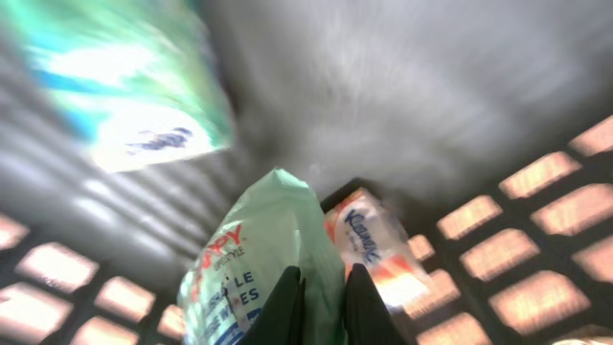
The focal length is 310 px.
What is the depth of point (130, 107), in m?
0.109
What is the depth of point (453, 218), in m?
0.161
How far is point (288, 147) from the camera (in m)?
0.154
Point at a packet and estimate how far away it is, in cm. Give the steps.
Position in the image: (365, 230)
Edges: (348, 198), (403, 304)
Apparent size = √((403 - 348)² + (304 - 198)²) = 119 px
Physical size ≈ 5.5 cm
Distance = focal length · physical size / apparent size = 310 · 5.5 / 119 = 14.3 cm
